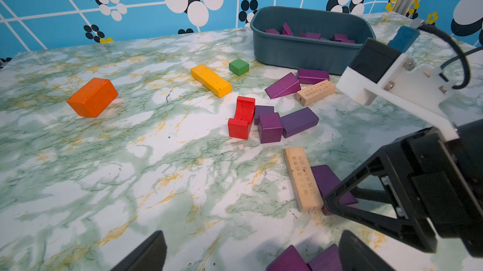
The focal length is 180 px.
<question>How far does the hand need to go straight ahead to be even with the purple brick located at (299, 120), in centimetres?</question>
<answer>19.1 centimetres forward.</answer>
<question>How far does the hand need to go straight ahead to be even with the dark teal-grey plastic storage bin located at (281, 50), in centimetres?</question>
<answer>32.7 centimetres forward.</answer>
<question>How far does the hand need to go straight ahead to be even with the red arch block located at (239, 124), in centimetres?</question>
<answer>16.3 centimetres forward.</answer>
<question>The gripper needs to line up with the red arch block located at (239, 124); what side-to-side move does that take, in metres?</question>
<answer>For the red arch block located at (239, 124): 0.013 metres left.</answer>
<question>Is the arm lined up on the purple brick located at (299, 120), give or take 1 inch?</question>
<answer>No.</answer>
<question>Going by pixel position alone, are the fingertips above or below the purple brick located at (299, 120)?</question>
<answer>In the camera image, the fingertips are below the purple brick located at (299, 120).</answer>
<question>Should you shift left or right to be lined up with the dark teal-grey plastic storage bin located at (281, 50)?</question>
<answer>Pretty sure it's right.</answer>
